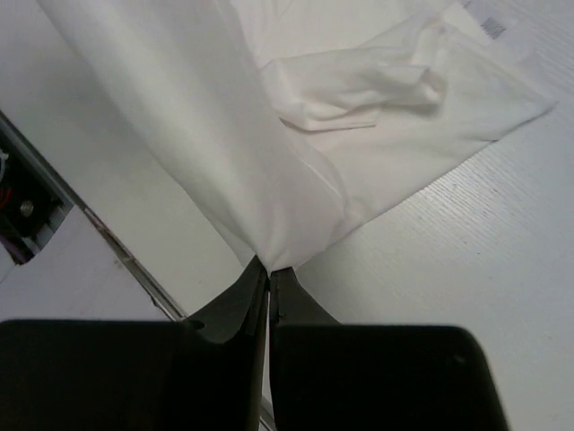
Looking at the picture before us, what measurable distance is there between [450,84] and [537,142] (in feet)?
0.292

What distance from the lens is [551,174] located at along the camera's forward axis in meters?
0.295

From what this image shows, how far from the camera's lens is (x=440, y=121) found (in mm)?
318

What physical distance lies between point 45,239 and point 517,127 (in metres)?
0.531

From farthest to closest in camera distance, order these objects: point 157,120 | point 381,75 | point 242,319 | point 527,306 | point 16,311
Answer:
point 16,311
point 381,75
point 527,306
point 157,120
point 242,319

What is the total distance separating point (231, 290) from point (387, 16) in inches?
13.23

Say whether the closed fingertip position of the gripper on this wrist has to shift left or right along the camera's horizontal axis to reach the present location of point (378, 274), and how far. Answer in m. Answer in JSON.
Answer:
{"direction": "right", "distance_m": 0.093}

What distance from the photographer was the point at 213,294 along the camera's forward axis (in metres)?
0.377

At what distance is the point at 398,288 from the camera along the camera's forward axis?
1.072ft

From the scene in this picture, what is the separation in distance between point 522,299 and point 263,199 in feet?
0.920

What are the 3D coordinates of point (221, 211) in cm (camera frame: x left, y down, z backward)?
(2.4, -0.3, -12.6)

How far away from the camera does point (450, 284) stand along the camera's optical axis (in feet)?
1.033

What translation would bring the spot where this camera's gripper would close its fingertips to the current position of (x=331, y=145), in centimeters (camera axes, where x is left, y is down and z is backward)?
(-5.0, -9.1, -19.6)

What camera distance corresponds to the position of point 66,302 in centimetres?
42.4

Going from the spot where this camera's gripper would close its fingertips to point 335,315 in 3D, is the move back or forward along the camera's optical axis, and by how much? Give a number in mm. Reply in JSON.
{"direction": "forward", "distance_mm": 193}

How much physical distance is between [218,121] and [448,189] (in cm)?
25.0

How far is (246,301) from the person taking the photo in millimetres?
91

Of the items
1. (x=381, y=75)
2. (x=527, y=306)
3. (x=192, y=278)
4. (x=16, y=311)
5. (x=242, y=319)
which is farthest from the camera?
(x=16, y=311)

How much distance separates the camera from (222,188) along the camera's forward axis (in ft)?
0.407

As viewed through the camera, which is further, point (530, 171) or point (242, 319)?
point (530, 171)

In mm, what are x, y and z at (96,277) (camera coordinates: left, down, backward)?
(226, 67, -412)

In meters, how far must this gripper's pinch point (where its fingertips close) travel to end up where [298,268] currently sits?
0.207

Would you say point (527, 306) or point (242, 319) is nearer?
point (242, 319)

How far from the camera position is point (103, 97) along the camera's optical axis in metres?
0.418

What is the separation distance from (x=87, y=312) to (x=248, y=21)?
379 millimetres

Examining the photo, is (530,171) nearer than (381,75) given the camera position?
Yes

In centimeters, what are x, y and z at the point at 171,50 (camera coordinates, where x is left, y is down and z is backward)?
(4.6, -6.7, -13.7)
